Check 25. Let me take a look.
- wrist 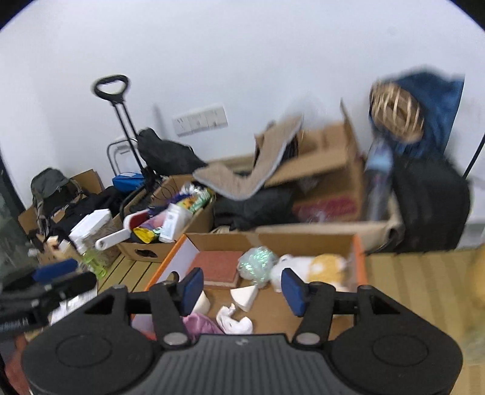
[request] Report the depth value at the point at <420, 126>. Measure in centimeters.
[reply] About 50.2 cm
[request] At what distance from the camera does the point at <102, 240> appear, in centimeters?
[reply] About 44.8 cm
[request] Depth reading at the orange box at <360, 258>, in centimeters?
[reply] About 29.1 cm
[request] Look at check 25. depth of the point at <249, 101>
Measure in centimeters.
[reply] About 79.8 cm
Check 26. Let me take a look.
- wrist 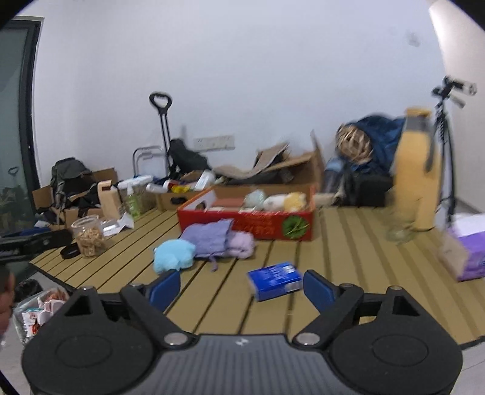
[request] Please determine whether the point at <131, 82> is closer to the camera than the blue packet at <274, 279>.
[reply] No
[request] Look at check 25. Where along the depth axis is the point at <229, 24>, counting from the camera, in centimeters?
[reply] About 61.5 cm
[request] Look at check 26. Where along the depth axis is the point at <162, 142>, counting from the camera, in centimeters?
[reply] About 135.4 cm
